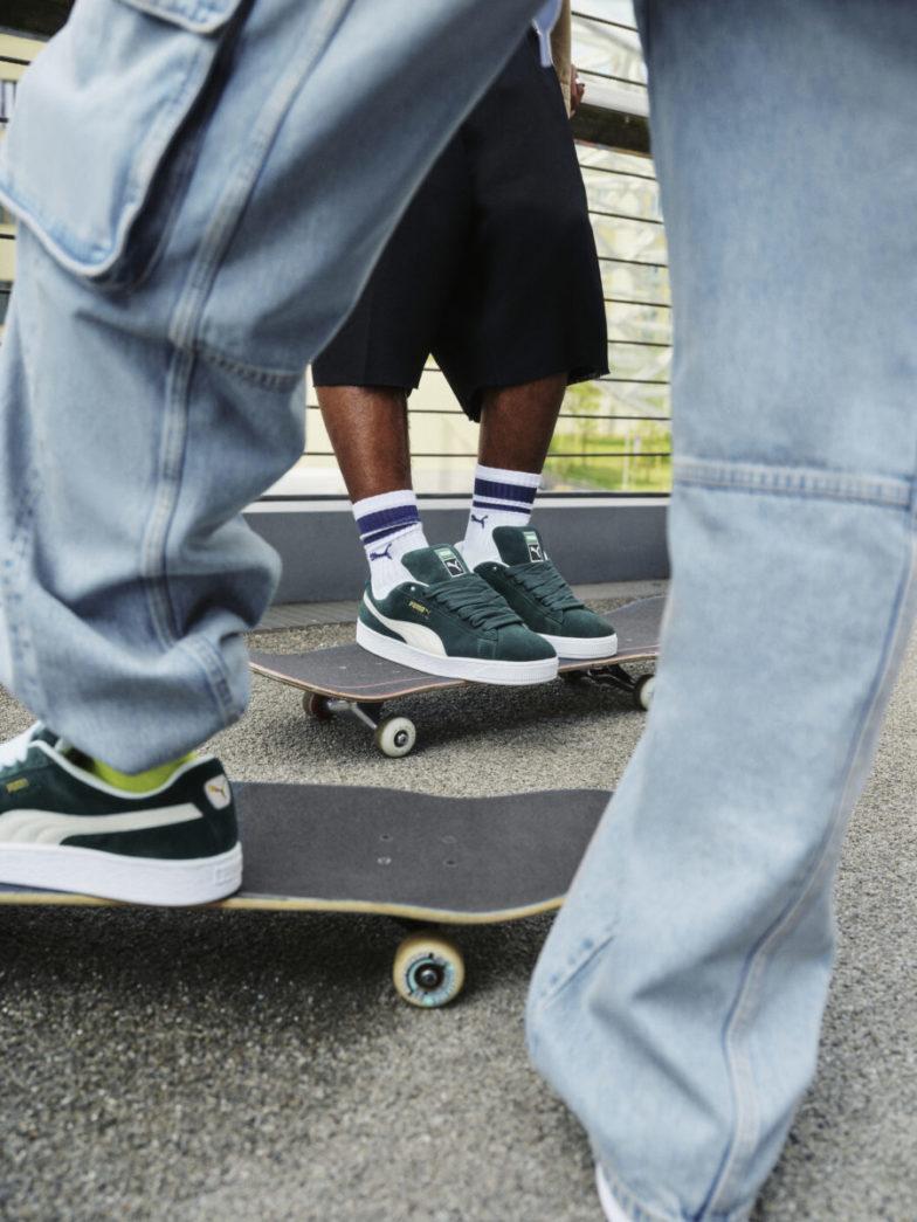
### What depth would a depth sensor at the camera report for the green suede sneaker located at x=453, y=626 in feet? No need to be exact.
7 feet.

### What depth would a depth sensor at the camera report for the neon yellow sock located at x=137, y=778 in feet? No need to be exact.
5 feet.

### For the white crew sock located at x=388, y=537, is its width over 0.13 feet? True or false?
True.

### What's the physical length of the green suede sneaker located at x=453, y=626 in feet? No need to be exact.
1 foot.

